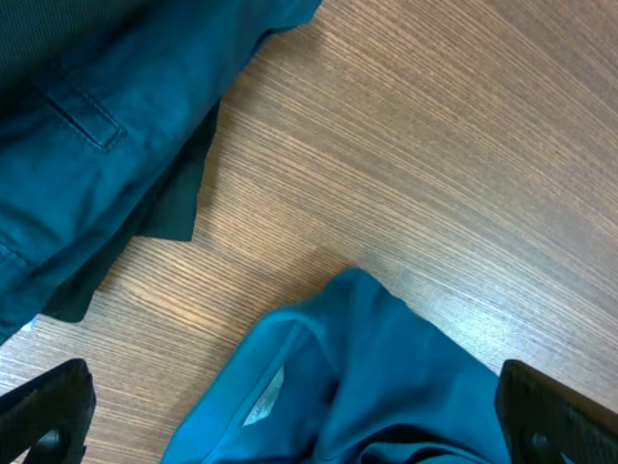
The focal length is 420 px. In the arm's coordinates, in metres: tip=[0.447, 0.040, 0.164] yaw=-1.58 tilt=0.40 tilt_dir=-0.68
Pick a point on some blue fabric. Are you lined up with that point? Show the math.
Blue fabric: pixel (384, 400)
Spot straight below the gripper: (226, 245)
Error right in the picture ≈ 0.091 m
Error up in the picture ≈ -0.092 m
Picture right, in the arm's axes = (cos(yaw), sin(yaw)) = (cos(-1.58), sin(-1.58)) = (-0.009, -1.000)
Picture up, in the arm's axes = (-sin(yaw), cos(yaw)) = (1.000, -0.009)
Move = error right · picture right + error up · picture up = 0.091 · (-0.009, -1.000) + (-0.092) · (1.000, -0.009) = (-0.093, -0.090) m
Target = tip + move = (0.447, 0.040) + (-0.093, -0.090) = (0.354, -0.050) m
Length of the move = √((-0.093)² + (-0.090)²) = 0.129 m
Lined up (within 0.02 m)? 0.129 ≥ 0.02, so no
